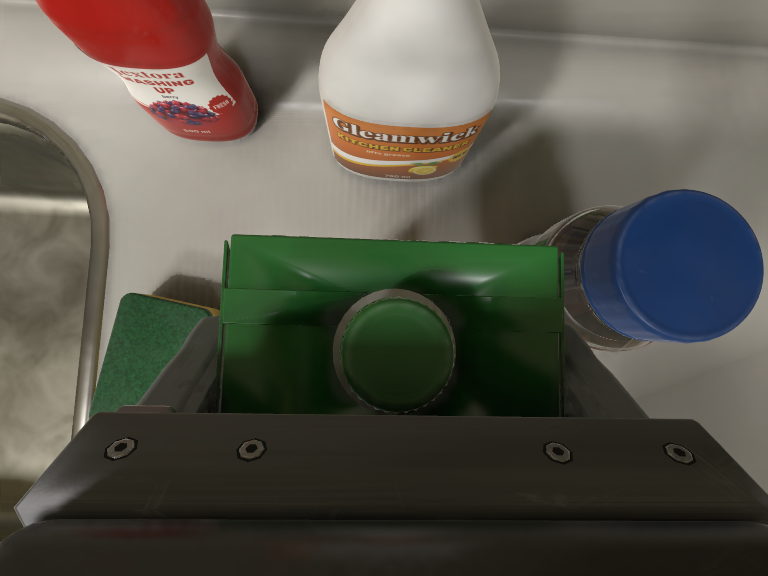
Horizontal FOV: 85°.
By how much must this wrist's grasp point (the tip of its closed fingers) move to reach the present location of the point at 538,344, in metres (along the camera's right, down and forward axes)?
(0.040, 0.008, -0.055)

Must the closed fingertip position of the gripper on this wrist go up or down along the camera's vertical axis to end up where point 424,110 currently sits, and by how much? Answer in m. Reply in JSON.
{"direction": "up", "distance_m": 0.103}

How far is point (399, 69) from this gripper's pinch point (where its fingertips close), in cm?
11.8

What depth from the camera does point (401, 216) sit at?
337mm

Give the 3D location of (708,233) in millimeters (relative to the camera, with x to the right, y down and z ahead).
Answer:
(134, -22, 172)

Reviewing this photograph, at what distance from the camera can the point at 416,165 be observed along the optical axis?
0.978 ft

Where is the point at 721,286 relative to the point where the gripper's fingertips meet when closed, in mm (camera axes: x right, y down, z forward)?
(137, -7, 7)

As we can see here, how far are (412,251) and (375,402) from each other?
0.132 feet

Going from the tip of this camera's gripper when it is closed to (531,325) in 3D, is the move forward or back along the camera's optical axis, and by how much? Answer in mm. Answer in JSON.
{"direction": "back", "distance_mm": 55}

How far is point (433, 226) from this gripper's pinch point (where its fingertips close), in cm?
18.7

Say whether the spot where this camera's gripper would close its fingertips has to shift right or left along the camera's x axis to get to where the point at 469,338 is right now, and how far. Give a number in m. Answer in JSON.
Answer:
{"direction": "right", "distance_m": 0.021}

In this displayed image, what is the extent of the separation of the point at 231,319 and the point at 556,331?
84 millimetres

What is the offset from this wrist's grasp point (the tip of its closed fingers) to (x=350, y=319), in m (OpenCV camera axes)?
(-0.009, 0.001, -0.057)

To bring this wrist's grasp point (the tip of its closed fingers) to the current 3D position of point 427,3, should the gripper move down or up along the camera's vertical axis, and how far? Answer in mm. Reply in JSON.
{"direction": "up", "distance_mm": 119}

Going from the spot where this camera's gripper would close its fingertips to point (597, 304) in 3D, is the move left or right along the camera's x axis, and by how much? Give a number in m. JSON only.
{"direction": "right", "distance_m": 0.095}

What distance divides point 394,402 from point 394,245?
4.0cm

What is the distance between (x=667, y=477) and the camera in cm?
6.6

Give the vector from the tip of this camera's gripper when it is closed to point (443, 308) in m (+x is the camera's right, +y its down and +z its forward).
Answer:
(0.015, -0.001, -0.056)

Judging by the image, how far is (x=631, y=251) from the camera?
0.17 meters

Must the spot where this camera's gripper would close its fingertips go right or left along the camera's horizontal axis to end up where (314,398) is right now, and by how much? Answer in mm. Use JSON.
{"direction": "left", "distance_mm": 18}
